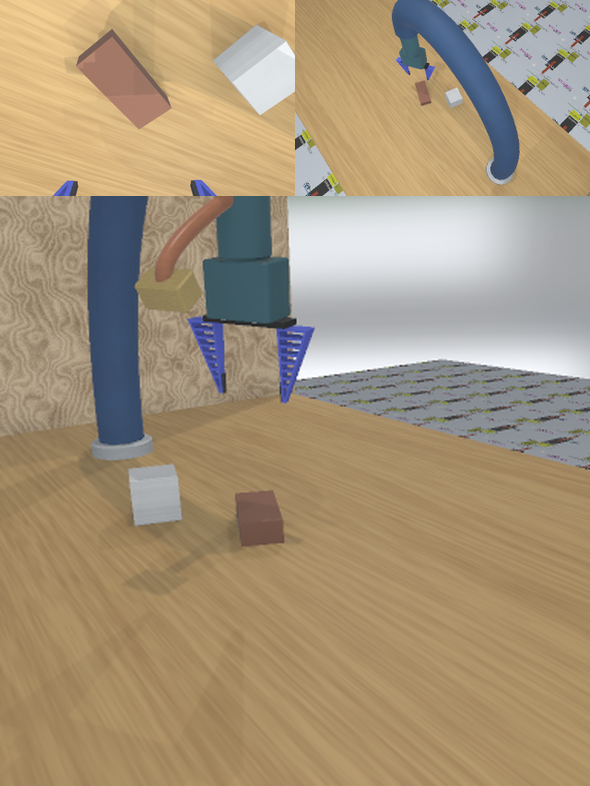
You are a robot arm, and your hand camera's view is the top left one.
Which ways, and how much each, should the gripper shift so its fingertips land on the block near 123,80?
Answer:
In the tool frame, the block near 123,80 is offset from the fingertips by 1.0 centimetres to the left, 2.1 centimetres up and 11.2 centimetres forward.
